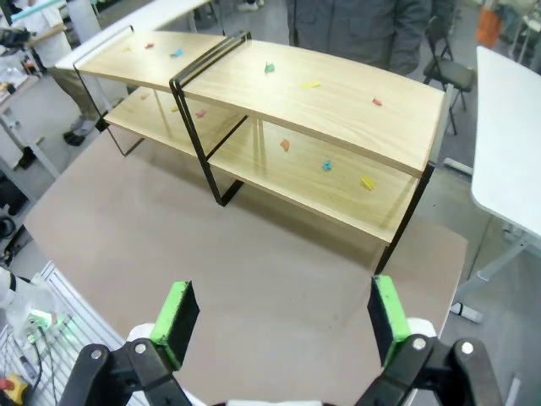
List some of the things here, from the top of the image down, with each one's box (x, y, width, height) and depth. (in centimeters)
black folding chair: [424, 16, 53, 119]; 175.0 cm
white table: [454, 47, 87, 255]; 72.4 cm
yellow small object: [361, 176, 13, 15]; 55.5 cm
green small object: [150, 282, 49, 88]; 10.7 cm

